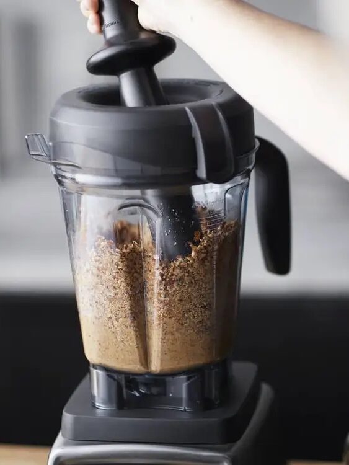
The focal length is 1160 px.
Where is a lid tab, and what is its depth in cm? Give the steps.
Location: (212, 144)
Endpoints: (204, 104), (220, 183)
Size in the image = √((220 − 204)² + (183 − 104)²) = 81 px
Physical size ≈ 6.8 cm
Distance from the camera = focal length × physical size / size in the image = 1160 × 6.8 / 81 = 97.4 cm
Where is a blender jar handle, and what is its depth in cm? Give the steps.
Location: (273, 207)
Endpoints: (266, 140), (278, 274)
Size in the image = √((278 − 266)² + (274 − 140)²) = 135 px
Physical size ≈ 13.0 cm
Distance from the camera = focal length × physical size / size in the image = 1160 × 13.0 / 135 = 111.7 cm
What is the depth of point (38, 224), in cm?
138.1
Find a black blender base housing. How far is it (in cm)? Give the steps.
Location: (166, 418)
Endpoints: (62, 428), (255, 407)
Size in the image = √((255 − 62)² + (428 − 407)²) = 194 px
Physical size ≈ 17.9 cm
Distance from the camera = focal length × physical size / size in the image = 1160 × 17.9 / 194 = 107.0 cm
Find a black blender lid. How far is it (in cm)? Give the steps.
Location: (155, 135)
Endpoints: (51, 135), (254, 135)
Size in the image = 254 − 51 = 203 px
Physical size ≈ 17.3 cm
Distance from the camera = focal length × physical size / size in the image = 1160 × 17.3 / 203 = 98.9 cm
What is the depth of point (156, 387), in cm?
109.1
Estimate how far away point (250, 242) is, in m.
1.356
